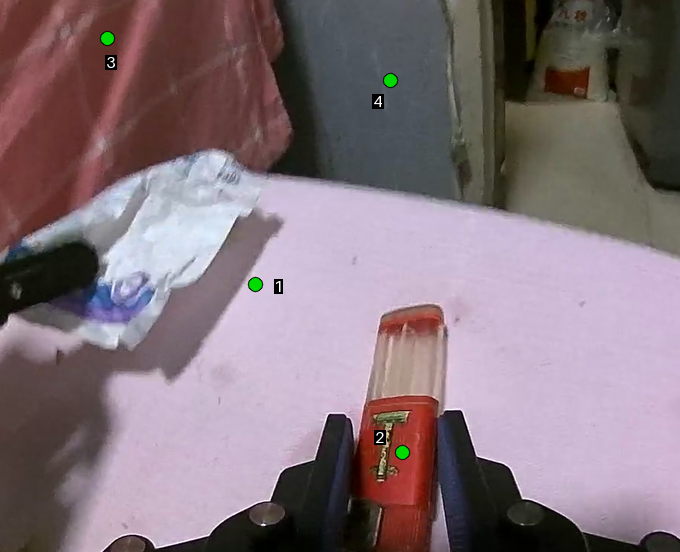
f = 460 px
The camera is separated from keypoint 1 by 19 cm.
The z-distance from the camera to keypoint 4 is 60 cm.
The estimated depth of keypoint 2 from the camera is 11 cm.
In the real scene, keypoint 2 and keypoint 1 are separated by 10 cm, point to point.
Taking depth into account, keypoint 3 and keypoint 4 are 40 cm apart.
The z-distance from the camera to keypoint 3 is 31 cm.
